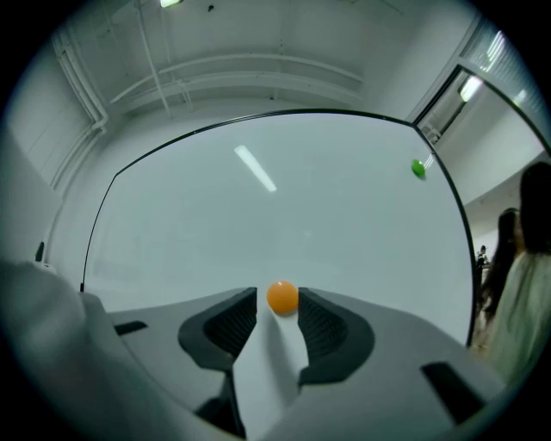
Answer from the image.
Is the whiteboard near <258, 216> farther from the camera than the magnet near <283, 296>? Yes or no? yes
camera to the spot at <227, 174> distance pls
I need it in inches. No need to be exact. 7 in, roughly.
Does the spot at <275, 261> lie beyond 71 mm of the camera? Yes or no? yes
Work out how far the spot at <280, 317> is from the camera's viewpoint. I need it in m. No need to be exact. The depth is 0.11 m.
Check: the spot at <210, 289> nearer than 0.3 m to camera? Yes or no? yes
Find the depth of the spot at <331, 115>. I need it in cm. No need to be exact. Around 21 cm.
